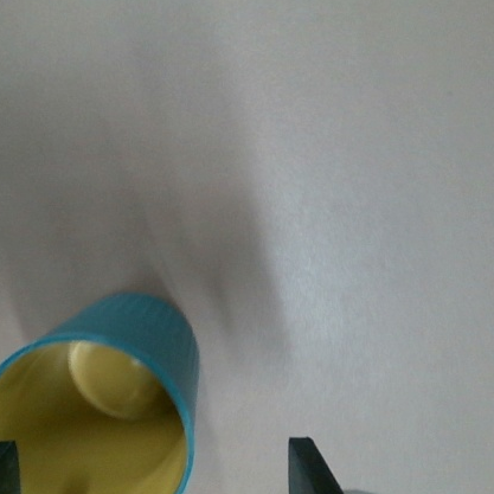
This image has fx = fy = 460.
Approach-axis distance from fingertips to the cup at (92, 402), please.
8 cm.
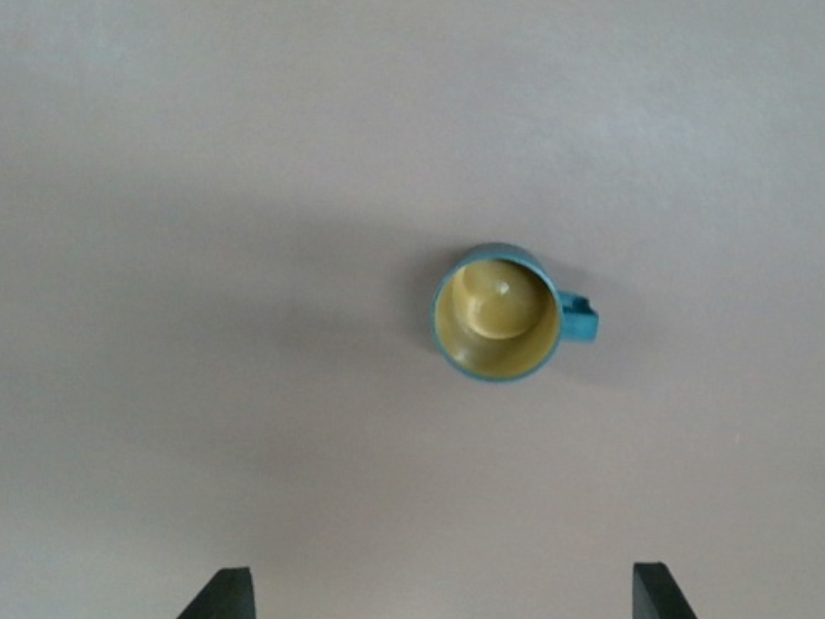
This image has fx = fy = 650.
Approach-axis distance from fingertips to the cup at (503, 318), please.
32 cm.
